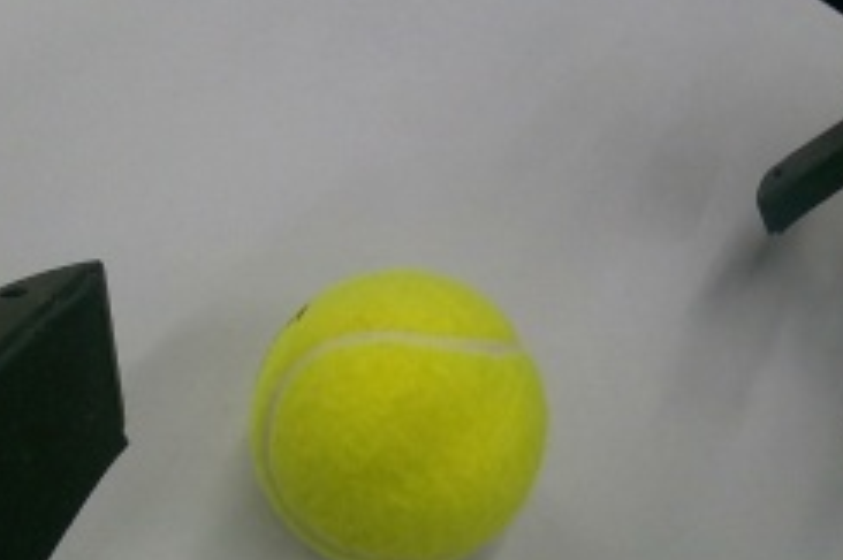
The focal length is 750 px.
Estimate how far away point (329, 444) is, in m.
0.141
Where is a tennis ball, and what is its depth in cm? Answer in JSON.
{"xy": [399, 395], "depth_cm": 14.0}
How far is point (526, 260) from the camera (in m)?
0.249
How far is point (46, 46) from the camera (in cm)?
23.2
